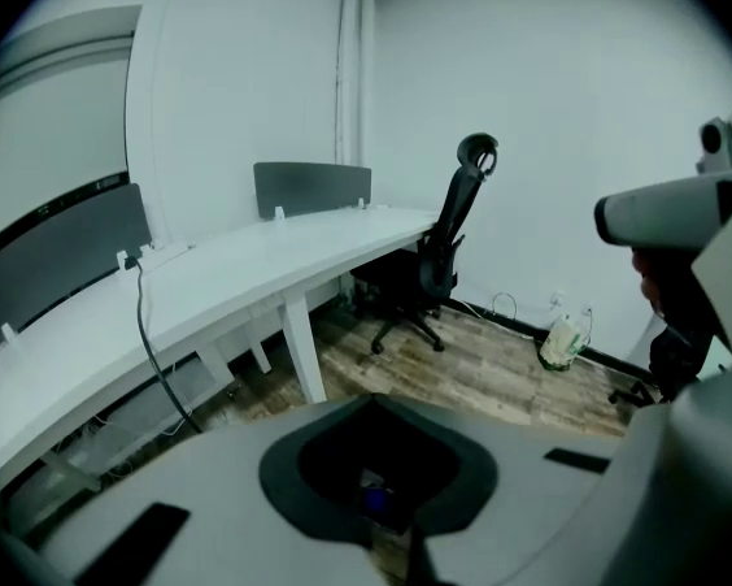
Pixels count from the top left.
Can you estimate how far point (x=454, y=273) is from the black office chair at (x=440, y=260)? A rough figure will do.
=> 5 inches
How far is point (x=440, y=153) located from point (x=330, y=205)? A rough figure will do.
=> 31 inches
depth from camera for the black office chair at (x=440, y=260)
A rough figure will do.
=> 38 inches
